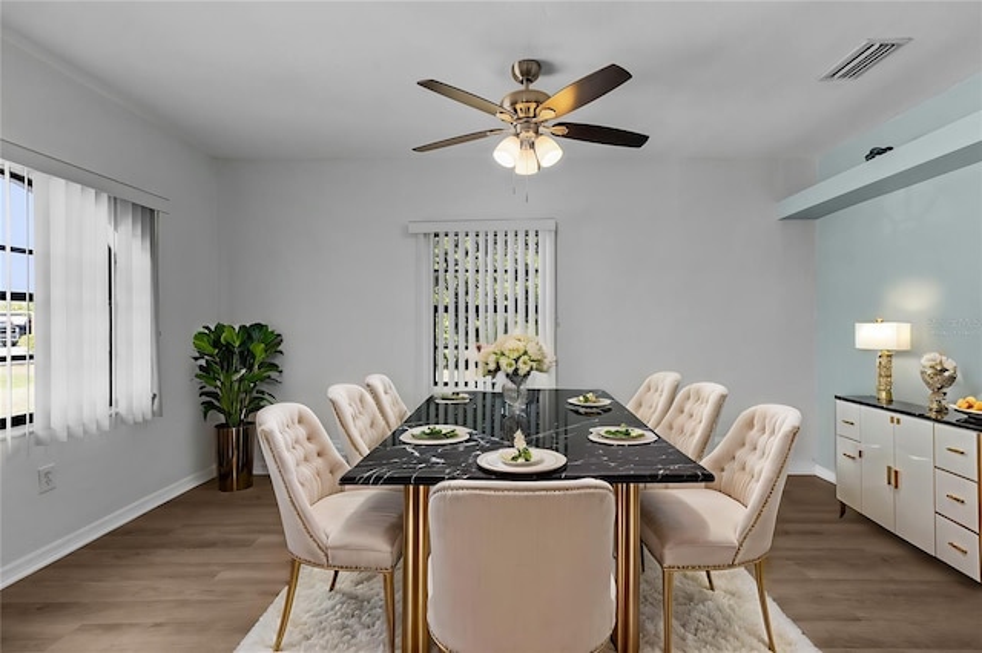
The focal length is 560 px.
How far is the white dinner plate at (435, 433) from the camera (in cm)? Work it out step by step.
Edges: (400, 435), (470, 434)
Physical size ~ 30.0 cm
Apparent size = sqrt((470 - 400)**2 + (435 - 434)**2) = 70 px
Distance = focal length * physical size / apparent size = 560 * 30.0 / 70 = 240.0 cm
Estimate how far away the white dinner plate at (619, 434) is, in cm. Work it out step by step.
Edges: (587, 436), (658, 437)
Physical size ~ 29.4 cm
Apparent size = sqrt((658 - 587)**2 + (437 - 436)**2) = 71 px
Distance = focal length * physical size / apparent size = 560 * 29.4 / 71 = 231.9 cm
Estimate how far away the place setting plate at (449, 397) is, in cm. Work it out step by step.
Edges: (433, 398), (471, 398)
Physical size ~ 23.3 cm
Apparent size = 471 - 433 = 38 px
Distance = focal length * physical size / apparent size = 560 * 23.3 / 38 = 343.4 cm
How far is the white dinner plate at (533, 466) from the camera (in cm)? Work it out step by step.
Edges: (476, 460), (567, 460)
Physical size ~ 31.3 cm
Apparent size = 567 - 476 = 91 px
Distance = focal length * physical size / apparent size = 560 * 31.3 / 91 = 192.6 cm
